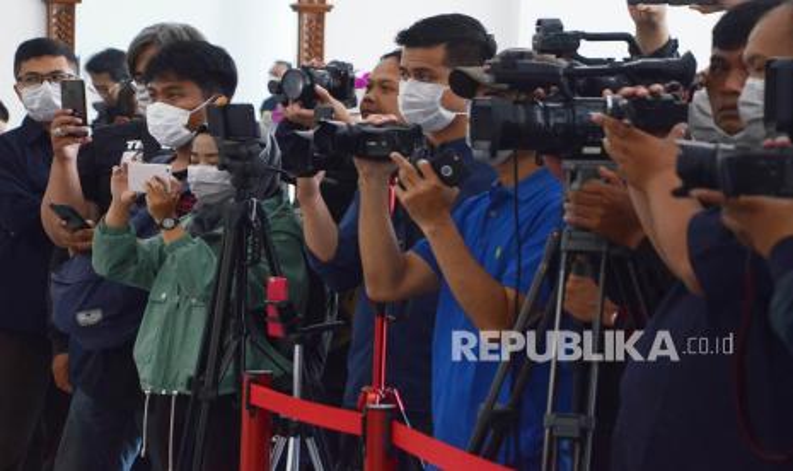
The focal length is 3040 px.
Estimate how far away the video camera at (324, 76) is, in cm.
728.6
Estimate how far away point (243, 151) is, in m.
6.800
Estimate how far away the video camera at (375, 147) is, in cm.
596.4
